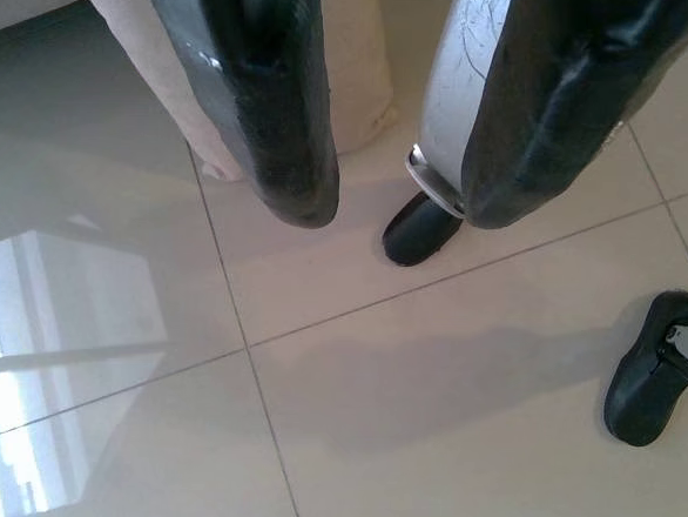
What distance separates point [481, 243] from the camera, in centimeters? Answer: Somewhere near 64.7 cm.
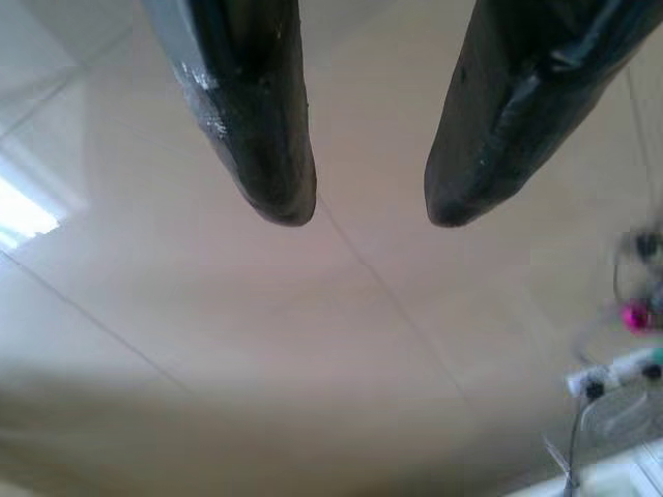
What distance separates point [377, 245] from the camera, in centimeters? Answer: Somewhere near 87.6 cm.
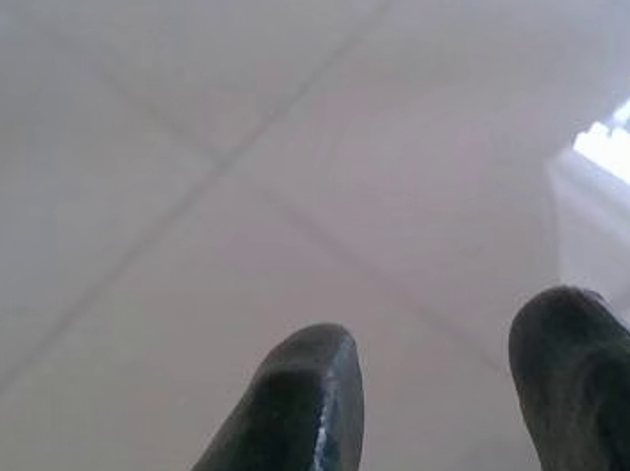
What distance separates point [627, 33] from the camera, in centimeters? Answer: Somewhere near 97.8 cm.
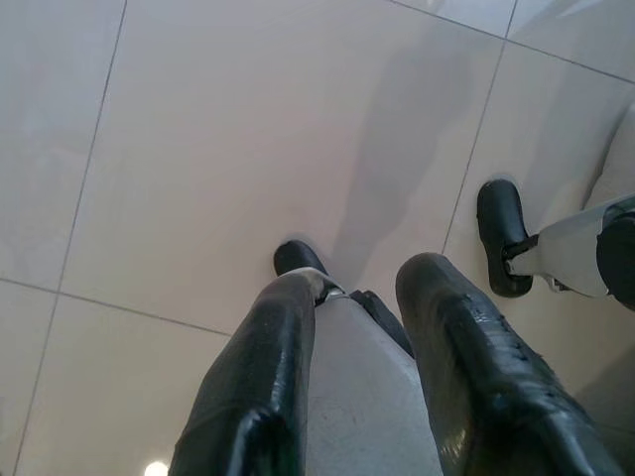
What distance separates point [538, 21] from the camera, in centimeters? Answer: Somewhere near 63.6 cm.
